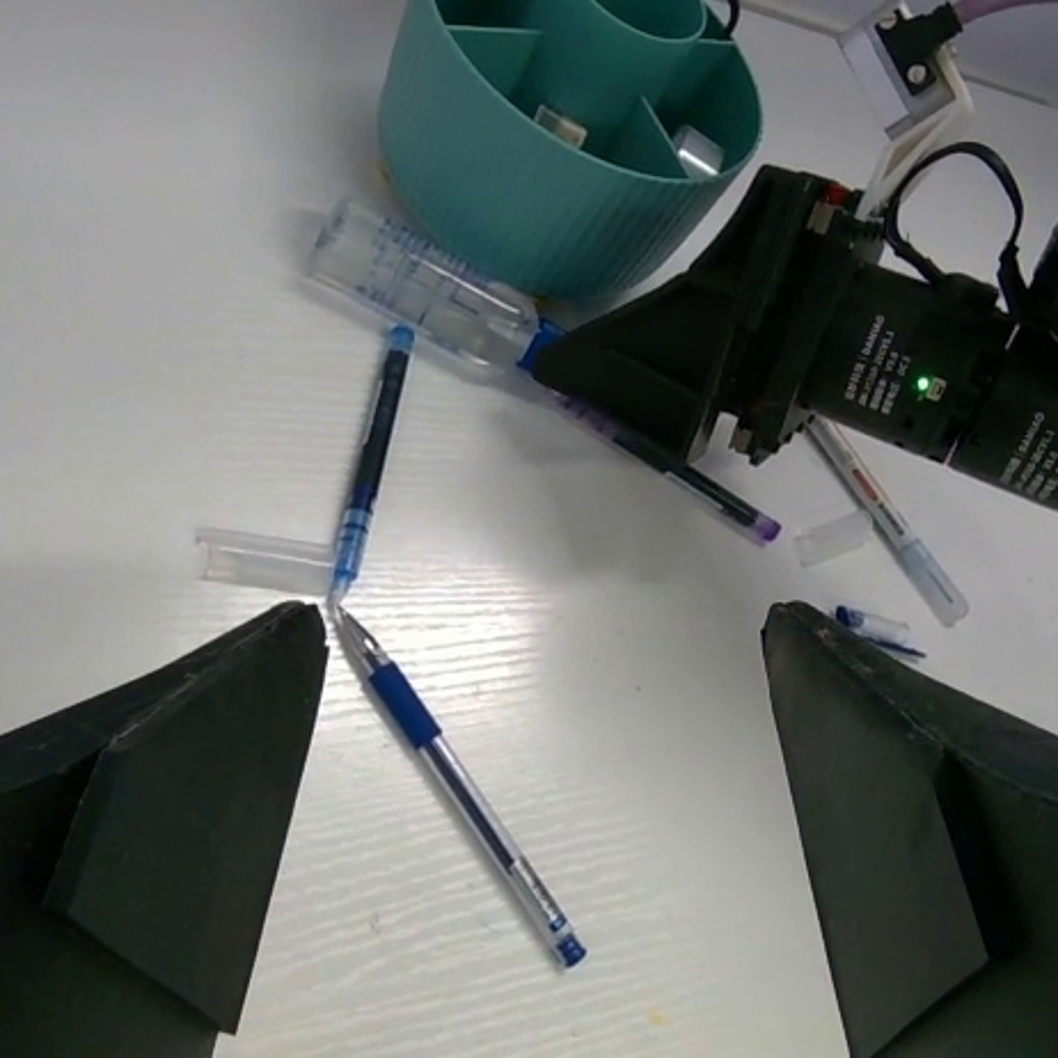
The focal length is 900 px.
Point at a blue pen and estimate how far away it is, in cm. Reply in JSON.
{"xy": [415, 720], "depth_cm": 28.8}
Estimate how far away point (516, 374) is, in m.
0.38
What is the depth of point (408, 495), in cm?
33.1
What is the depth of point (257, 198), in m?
0.36
